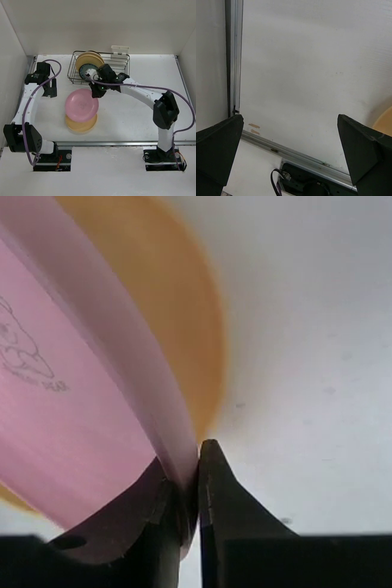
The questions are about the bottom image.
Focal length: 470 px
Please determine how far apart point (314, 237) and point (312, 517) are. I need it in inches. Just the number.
6.0
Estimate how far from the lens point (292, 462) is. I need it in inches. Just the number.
10.2
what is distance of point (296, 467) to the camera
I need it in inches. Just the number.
10.2
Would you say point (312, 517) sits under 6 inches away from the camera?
no
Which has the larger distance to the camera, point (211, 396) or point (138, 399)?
point (211, 396)
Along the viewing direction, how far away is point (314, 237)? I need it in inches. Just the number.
9.5
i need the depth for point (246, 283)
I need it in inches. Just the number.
10.0
